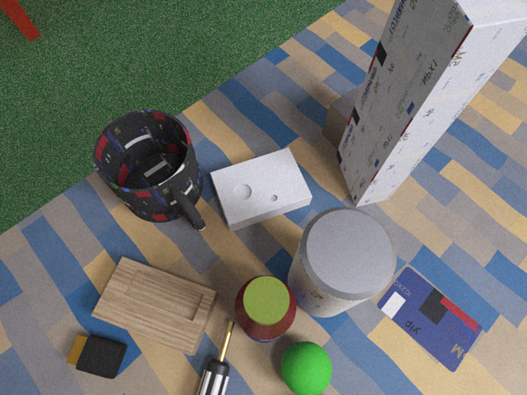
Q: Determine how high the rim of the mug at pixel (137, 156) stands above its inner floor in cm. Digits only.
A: 7.5
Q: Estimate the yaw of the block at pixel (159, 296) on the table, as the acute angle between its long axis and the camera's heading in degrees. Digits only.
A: 72
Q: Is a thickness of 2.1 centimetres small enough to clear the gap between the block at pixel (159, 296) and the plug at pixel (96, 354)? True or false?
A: False
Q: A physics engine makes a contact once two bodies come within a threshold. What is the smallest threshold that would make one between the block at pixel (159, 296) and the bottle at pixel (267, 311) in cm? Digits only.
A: 2.5
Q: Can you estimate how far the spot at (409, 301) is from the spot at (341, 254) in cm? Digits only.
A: 15.2
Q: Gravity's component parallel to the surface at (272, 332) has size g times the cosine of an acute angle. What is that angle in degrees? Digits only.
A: 23
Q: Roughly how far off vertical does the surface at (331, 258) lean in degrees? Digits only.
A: 90
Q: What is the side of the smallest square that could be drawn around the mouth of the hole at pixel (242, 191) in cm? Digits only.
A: 1.9
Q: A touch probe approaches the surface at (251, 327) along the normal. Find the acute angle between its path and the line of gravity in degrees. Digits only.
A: 67
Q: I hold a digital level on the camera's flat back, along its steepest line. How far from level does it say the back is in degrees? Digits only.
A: 24
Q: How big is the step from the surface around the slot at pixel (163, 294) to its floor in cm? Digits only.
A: 0.6
